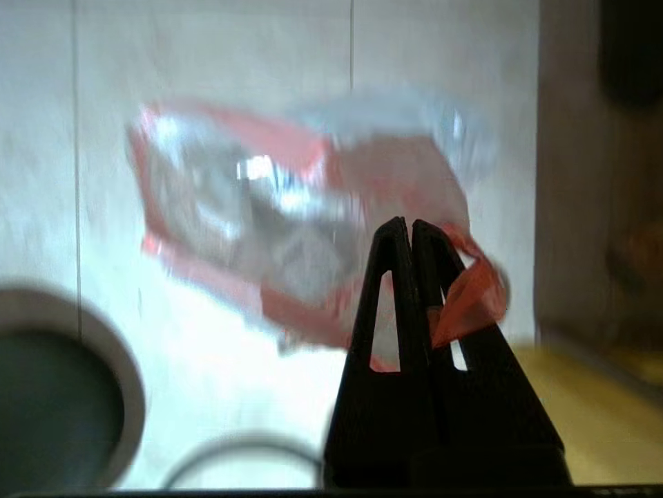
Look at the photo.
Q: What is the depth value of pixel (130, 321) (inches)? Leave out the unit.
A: 20.6
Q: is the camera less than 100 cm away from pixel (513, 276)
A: yes
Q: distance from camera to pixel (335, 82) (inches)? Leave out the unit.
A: 19.7
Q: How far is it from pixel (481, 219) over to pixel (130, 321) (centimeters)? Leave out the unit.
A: 41.6
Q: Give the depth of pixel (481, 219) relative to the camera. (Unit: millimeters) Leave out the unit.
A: 500
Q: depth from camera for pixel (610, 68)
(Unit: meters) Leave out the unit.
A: 0.481
